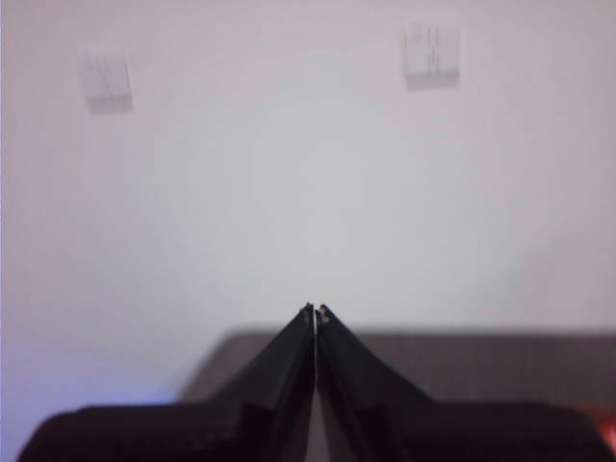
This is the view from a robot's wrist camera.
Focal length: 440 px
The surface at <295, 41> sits 69.0 centimeters from the camera.
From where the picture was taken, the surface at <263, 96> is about 71.9 centimeters away.
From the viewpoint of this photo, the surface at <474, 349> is 74.9 centimeters away.
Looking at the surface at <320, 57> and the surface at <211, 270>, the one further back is the surface at <211, 270>.
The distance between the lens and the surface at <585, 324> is 77.7 centimeters.
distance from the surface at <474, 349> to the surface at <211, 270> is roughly 48.8 centimeters
